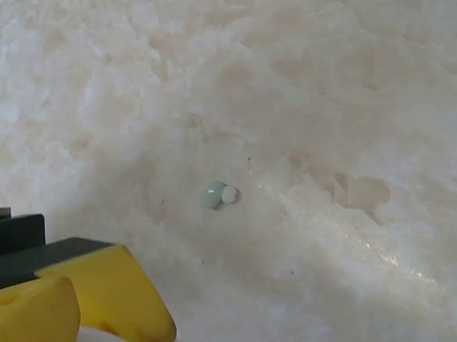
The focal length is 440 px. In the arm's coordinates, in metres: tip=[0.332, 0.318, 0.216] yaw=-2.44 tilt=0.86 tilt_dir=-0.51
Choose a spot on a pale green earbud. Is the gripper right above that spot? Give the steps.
Pale green earbud: at (216, 193)
Spot straight below the gripper: (393, 290)
Error right in the picture ≈ -0.122 m
Error up in the picture ≈ 0.069 m
Picture right, in the arm's axes = (cos(yaw), sin(yaw)) = (cos(-2.44), sin(-2.44)) = (-0.764, -0.645)
Picture up, in the arm's axes = (-sin(yaw), cos(yaw)) = (0.645, -0.764)
Move = error right × picture right + error up × picture up = -0.122 × (-0.764, -0.645) + 0.069 × (0.645, -0.764) = (0.138, 0.026) m
New position = tip + move = (0.332, 0.318) + (0.138, 0.026) = (0.470, 0.344) m
Length of the move = √(0.138² + 0.026²) = 0.140 m
Lined up (within 0.02 m)? 0.140 ≥ 0.02, so no
